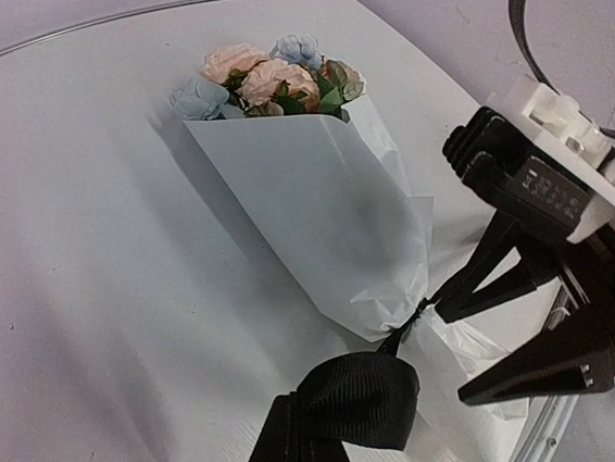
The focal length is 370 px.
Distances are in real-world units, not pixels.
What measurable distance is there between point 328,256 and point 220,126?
0.128 meters

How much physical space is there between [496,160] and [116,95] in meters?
0.412

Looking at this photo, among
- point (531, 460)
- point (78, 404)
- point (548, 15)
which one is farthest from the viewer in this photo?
point (548, 15)

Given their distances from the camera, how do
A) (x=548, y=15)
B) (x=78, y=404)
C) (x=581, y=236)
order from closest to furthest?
1. (x=581, y=236)
2. (x=78, y=404)
3. (x=548, y=15)

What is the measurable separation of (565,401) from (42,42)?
2.694 ft

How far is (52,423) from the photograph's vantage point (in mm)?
203

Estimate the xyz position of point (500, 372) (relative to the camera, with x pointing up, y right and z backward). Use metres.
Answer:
(-0.063, 0.085, -0.141)

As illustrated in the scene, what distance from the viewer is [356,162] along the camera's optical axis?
0.240 m

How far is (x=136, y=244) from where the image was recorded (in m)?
0.297

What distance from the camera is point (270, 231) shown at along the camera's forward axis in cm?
29.9

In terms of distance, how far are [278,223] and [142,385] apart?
16.3cm

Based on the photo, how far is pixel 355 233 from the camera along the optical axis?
24.0 cm

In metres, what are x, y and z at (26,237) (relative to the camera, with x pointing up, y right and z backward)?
(-0.008, -0.248, -0.262)

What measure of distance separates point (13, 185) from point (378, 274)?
342 millimetres

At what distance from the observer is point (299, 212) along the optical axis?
0.255 m

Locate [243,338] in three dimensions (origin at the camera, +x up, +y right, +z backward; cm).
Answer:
(-8.7, -5.1, -28.9)

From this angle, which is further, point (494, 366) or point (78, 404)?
point (78, 404)

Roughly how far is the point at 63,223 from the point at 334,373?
0.298 metres

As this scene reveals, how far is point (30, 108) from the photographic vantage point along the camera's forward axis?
0.324 metres

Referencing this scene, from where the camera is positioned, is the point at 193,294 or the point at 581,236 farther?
the point at 193,294

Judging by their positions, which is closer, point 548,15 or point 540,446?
point 540,446

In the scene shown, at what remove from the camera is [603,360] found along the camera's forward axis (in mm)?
112

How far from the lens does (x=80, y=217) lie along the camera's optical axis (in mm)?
290
